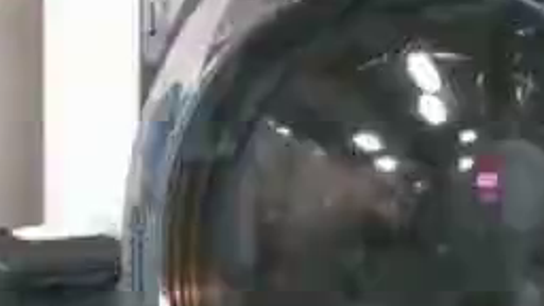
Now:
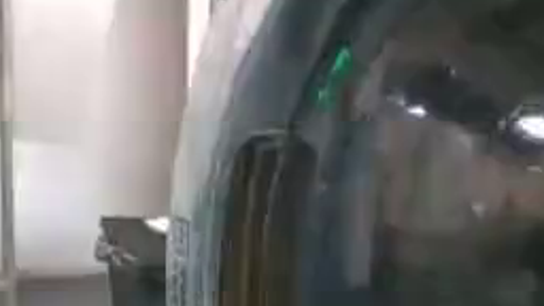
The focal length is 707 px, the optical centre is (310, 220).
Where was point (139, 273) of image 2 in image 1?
[9, 279]
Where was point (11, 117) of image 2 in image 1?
out of view
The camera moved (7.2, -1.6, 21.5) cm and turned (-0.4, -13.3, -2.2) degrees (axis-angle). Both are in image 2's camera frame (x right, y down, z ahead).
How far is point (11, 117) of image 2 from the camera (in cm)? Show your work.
Same point in image 1: out of view, so can't triangulate
Depth ≈ 147.8 cm
